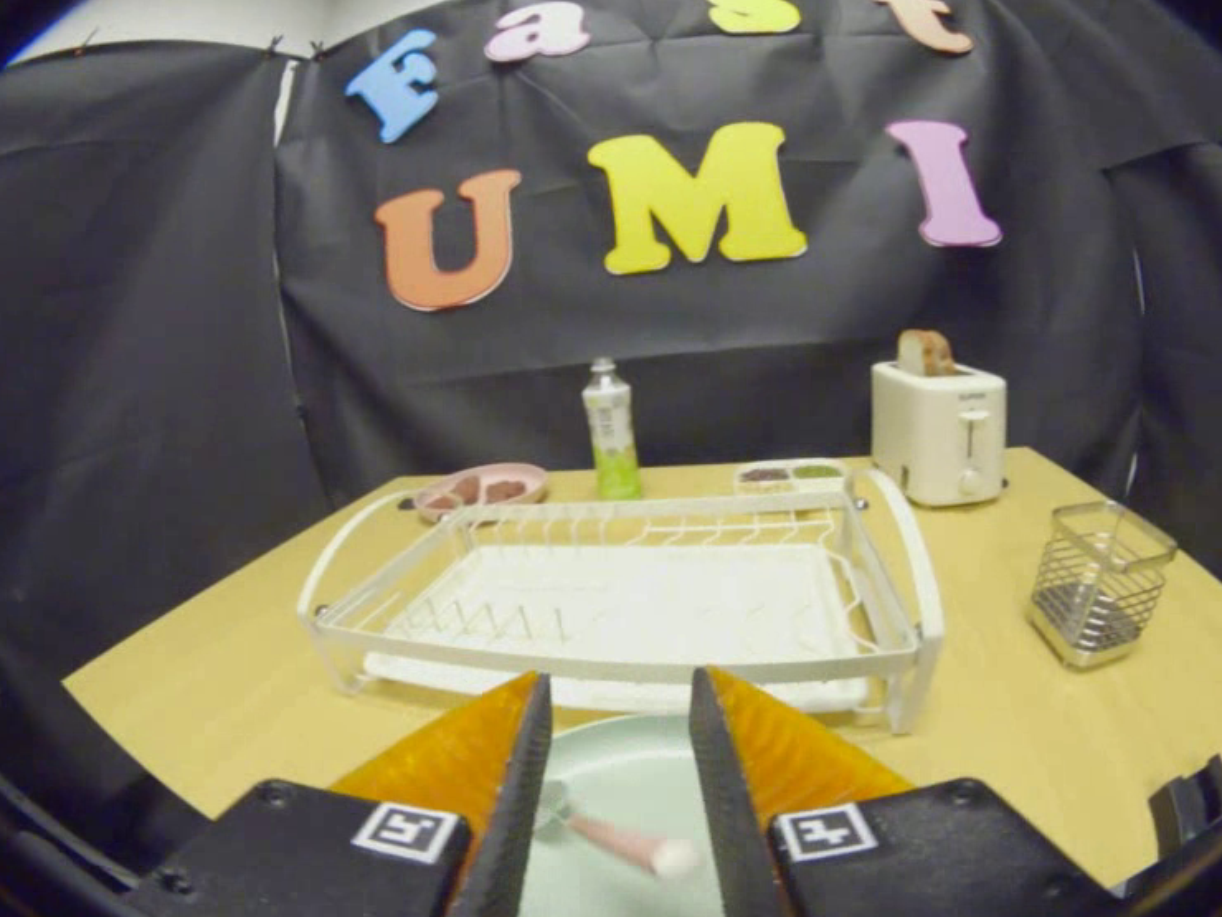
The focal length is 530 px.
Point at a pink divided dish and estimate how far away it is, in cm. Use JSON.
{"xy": [483, 488], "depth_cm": 78.8}
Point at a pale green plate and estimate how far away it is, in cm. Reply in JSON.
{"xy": [623, 787], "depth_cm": 24.0}
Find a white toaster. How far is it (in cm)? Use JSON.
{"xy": [940, 432], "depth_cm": 52.7}
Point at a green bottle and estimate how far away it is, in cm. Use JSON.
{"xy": [610, 432], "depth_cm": 68.4}
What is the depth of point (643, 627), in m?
0.422
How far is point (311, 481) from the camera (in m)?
1.001
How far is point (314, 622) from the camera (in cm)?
31.8
